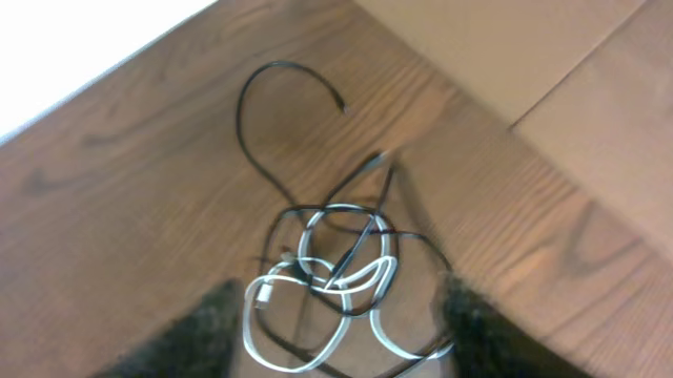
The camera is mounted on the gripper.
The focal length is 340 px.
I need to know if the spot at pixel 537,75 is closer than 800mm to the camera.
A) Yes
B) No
A) Yes
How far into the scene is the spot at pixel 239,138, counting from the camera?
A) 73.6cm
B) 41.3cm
B) 41.3cm
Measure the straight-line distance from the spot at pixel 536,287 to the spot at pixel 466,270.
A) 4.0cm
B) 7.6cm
B) 7.6cm
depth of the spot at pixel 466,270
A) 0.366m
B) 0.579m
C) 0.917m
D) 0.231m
A) 0.366m
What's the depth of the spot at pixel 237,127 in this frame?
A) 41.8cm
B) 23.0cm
A) 41.8cm
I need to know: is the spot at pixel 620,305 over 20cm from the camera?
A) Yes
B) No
A) Yes
